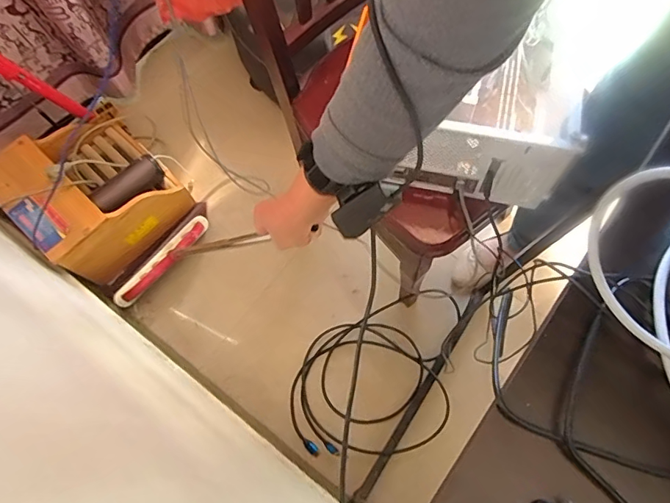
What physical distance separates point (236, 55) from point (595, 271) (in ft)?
4.170

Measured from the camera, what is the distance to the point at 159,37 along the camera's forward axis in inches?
54.13

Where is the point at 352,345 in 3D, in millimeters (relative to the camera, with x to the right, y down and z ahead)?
(42, 216, 1061)

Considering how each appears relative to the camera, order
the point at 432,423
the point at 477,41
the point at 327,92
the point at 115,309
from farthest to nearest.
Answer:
1. the point at 115,309
2. the point at 432,423
3. the point at 327,92
4. the point at 477,41

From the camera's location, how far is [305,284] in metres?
1.130

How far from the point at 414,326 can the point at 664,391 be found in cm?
73.3

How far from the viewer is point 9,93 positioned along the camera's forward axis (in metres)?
1.150

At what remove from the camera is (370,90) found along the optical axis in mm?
353

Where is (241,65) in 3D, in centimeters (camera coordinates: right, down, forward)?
(-27.2, -54.0, 135.2)

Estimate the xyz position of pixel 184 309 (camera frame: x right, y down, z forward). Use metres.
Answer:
(-0.361, 0.141, 1.124)

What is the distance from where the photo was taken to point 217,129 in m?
1.311

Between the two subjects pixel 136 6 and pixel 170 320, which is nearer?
pixel 170 320

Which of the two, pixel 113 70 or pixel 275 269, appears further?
pixel 113 70

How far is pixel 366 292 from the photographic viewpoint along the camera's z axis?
1100 mm

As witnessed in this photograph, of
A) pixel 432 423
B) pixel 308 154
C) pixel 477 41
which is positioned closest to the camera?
pixel 477 41

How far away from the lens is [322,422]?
1.010 m

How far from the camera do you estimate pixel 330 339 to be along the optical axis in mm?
1072

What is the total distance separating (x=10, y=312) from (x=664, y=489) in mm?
707

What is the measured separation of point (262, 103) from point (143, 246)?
0.514m

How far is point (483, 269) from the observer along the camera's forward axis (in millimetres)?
1059

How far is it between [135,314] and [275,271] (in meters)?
0.347

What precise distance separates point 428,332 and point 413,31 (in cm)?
83.9

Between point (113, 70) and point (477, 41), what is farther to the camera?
point (113, 70)
